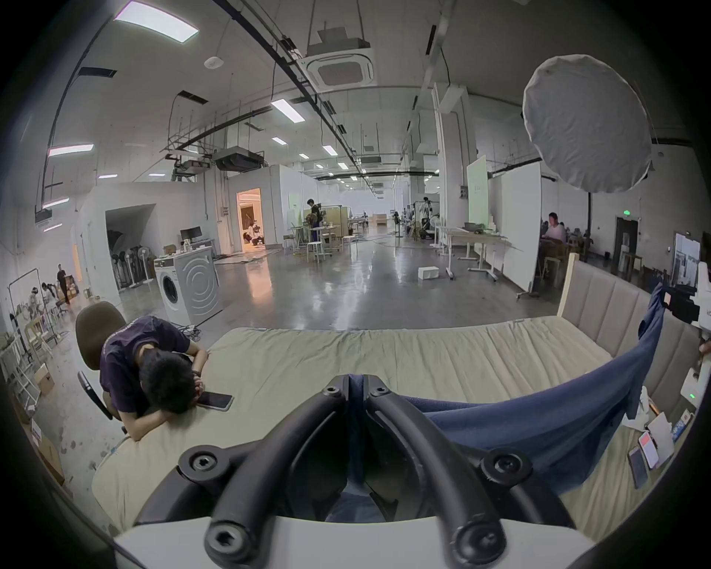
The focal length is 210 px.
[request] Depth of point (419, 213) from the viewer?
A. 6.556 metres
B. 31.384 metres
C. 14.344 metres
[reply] A
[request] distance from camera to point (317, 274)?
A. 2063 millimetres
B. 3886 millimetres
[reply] B
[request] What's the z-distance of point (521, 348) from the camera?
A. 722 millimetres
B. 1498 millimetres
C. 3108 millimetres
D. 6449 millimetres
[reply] A
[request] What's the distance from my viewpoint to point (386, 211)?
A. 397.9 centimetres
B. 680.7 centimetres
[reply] B
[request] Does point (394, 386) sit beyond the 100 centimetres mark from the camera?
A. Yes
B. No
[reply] B
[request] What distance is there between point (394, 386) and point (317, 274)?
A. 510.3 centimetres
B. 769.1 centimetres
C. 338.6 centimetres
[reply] C
